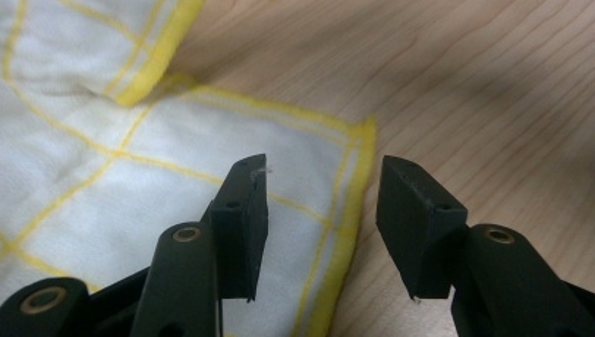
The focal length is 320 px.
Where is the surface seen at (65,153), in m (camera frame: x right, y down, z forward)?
(-0.097, -0.006, 0.131)

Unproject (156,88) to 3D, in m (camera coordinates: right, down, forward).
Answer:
(-0.066, -0.037, 0.148)

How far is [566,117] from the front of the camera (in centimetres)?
14.4

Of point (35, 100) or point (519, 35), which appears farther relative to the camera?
point (519, 35)

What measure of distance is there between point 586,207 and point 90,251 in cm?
18.7

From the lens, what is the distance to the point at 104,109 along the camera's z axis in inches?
5.50

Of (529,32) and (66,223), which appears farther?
(529,32)

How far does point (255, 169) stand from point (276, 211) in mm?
35

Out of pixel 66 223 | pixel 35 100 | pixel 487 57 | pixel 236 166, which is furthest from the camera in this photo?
pixel 487 57

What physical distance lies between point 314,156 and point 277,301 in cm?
5.7

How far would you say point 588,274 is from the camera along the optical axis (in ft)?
0.365

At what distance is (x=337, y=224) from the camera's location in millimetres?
117

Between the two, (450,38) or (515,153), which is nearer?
(515,153)

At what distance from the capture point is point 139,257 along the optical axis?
0.112 meters

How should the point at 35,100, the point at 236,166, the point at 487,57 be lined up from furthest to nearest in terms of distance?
the point at 487,57, the point at 35,100, the point at 236,166

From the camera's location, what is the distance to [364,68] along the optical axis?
0.157 meters

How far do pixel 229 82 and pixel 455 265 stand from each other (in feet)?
0.401

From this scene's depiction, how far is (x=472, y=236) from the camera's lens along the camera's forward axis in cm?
6.7

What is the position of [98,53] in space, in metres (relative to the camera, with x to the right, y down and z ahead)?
(-0.075, -0.043, 0.119)

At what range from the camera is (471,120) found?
0.466 feet

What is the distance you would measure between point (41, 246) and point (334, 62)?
0.145 m

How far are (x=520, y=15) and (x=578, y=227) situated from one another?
4.88 inches

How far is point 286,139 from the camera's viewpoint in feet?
0.442
